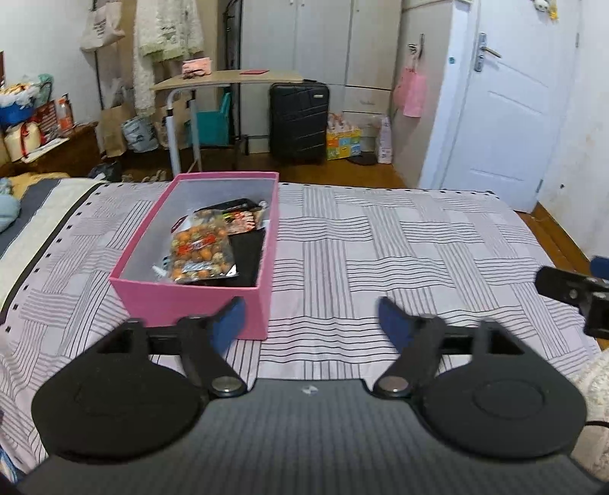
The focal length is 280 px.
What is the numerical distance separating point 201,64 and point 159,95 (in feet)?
1.900

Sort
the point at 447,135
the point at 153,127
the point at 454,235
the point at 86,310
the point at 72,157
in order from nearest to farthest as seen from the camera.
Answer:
1. the point at 86,310
2. the point at 454,235
3. the point at 72,157
4. the point at 447,135
5. the point at 153,127

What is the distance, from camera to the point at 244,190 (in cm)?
54.8

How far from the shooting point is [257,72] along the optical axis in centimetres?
109.0

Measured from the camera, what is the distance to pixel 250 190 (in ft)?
1.799

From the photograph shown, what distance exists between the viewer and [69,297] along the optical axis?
378 millimetres

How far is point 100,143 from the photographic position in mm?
1485

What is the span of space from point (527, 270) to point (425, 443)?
2.116 feet

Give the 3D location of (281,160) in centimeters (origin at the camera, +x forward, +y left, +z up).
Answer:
(183.3, 16.6, 48.7)

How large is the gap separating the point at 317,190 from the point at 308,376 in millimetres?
478

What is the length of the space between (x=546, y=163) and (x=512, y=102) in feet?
1.855

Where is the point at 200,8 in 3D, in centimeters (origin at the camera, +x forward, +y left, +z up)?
(129.8, 68.4, 144.6)

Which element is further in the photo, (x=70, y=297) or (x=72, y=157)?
(x=72, y=157)

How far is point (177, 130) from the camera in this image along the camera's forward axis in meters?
1.494

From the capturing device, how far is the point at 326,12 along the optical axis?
4.607 ft

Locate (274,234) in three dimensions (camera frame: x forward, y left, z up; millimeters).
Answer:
(479, 55, 0)

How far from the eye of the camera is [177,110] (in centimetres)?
143.3

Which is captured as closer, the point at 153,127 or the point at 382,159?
the point at 153,127

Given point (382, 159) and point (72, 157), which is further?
point (382, 159)

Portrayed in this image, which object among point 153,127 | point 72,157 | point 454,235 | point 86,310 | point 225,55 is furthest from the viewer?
point 225,55

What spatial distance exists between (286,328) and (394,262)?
0.233 m

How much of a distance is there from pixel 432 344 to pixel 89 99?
6.946 ft

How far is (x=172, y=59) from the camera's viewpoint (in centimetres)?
126.8
